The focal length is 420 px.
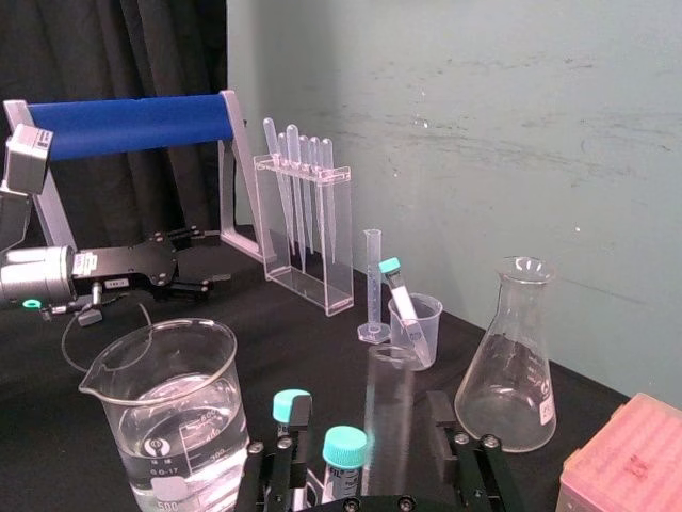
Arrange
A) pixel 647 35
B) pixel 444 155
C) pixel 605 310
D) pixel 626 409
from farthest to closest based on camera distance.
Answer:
pixel 444 155 → pixel 605 310 → pixel 647 35 → pixel 626 409

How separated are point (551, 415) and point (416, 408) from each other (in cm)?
11.7

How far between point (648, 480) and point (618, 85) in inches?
19.76

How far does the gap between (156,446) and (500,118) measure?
0.675 meters

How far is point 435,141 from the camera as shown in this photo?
81.5cm

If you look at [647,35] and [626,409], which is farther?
[647,35]

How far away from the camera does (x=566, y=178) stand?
0.635m

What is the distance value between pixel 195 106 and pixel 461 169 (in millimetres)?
473

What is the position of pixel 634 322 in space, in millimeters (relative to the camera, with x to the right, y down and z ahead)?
(426, 88, 613)

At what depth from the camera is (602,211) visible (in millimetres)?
608

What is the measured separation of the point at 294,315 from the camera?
55.7 centimetres

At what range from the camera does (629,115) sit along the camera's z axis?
0.550 m

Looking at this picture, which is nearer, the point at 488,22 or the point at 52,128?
the point at 52,128

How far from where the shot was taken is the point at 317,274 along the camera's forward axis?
26.09 inches

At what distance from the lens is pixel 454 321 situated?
528 millimetres

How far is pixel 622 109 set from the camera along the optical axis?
1.817ft

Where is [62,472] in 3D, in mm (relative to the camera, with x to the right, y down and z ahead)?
(-232, 172, 341)

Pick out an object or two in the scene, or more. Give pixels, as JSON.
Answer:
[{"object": "test tube", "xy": [390, 411]}]
